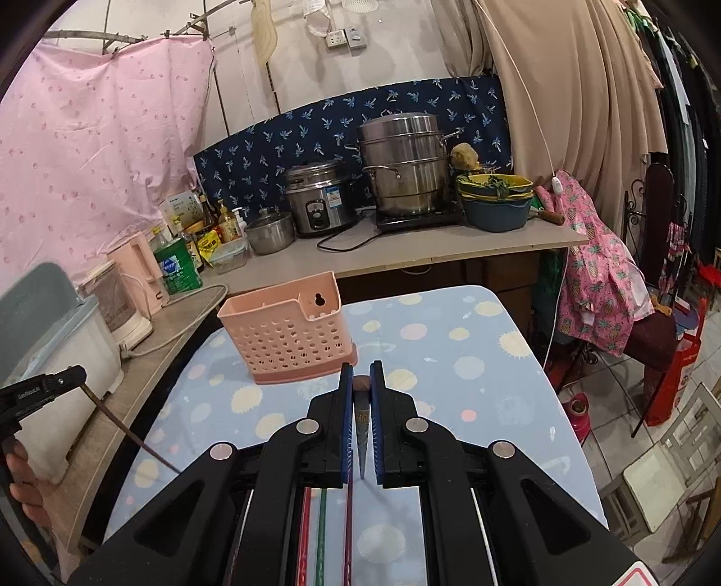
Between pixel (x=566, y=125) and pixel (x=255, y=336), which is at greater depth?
Pixel (x=566, y=125).
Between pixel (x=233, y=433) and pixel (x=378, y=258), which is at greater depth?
Pixel (x=378, y=258).
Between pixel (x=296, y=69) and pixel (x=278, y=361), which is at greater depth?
Pixel (x=296, y=69).
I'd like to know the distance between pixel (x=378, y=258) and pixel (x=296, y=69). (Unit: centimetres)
104.6 cm.
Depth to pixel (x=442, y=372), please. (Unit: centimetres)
39.0 cm.
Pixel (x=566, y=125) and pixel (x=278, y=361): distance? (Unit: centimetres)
130.4 cm.
